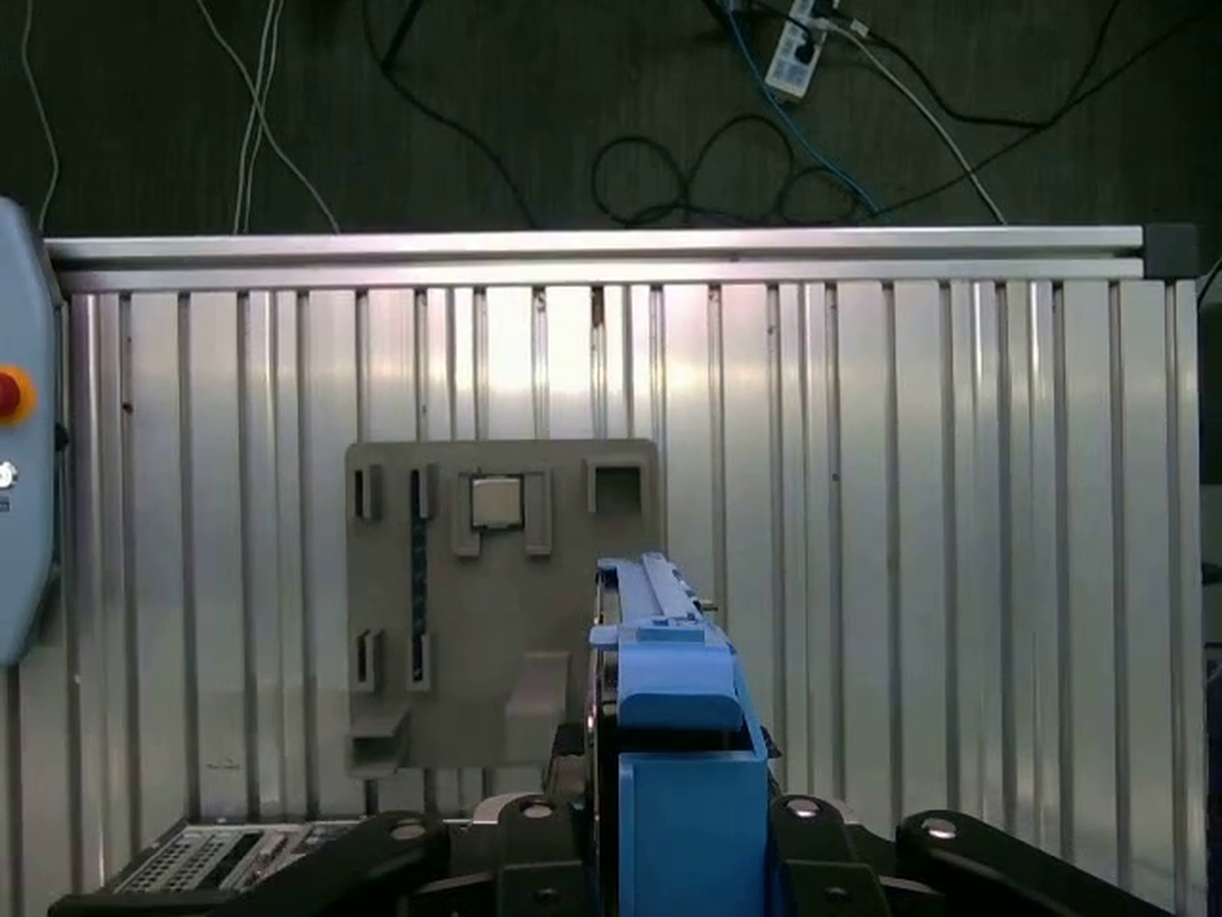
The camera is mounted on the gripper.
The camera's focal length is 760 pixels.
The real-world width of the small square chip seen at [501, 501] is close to 1.3 inches.
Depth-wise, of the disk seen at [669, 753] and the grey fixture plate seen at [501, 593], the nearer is the disk.
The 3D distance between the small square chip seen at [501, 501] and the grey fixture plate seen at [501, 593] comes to 2.4 inches.
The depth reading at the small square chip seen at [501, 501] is 19.6 inches.
